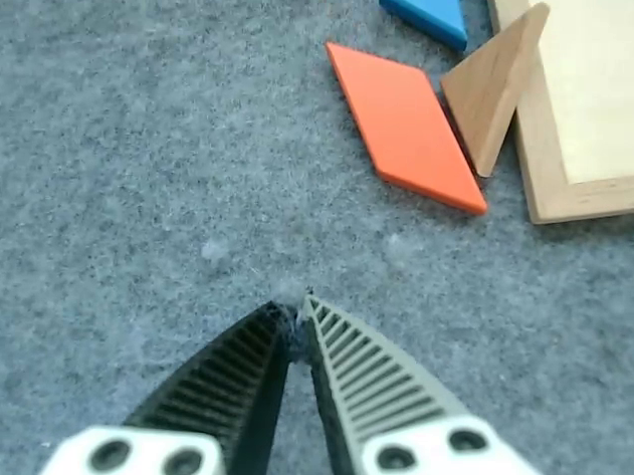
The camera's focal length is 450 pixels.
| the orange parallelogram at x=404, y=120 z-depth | 14.2 centimetres. |
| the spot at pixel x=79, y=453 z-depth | 7.2 centimetres. |
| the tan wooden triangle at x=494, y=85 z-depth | 13.4 centimetres. |
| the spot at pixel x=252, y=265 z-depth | 15.4 centimetres. |
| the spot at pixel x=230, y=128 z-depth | 16.5 centimetres. |
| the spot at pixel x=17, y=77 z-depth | 18.9 centimetres. |
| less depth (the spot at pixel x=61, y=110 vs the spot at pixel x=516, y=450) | The spot at pixel x=516, y=450. |
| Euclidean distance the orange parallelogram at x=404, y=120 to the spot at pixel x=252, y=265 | 6.9 centimetres. |
